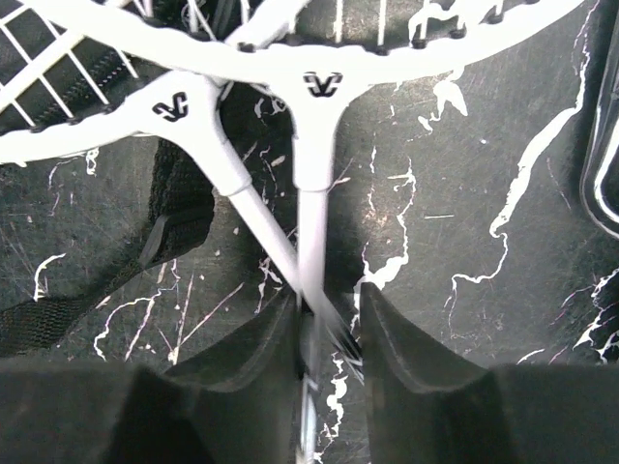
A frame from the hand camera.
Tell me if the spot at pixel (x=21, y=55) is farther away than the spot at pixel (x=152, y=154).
No
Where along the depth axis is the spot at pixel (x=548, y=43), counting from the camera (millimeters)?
Estimated at 118mm.
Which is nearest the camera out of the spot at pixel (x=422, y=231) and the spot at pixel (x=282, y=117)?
That would be the spot at pixel (x=282, y=117).
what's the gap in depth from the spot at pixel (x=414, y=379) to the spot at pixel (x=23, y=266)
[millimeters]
I'd say 76mm.
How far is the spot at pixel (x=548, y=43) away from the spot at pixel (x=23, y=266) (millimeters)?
~177mm
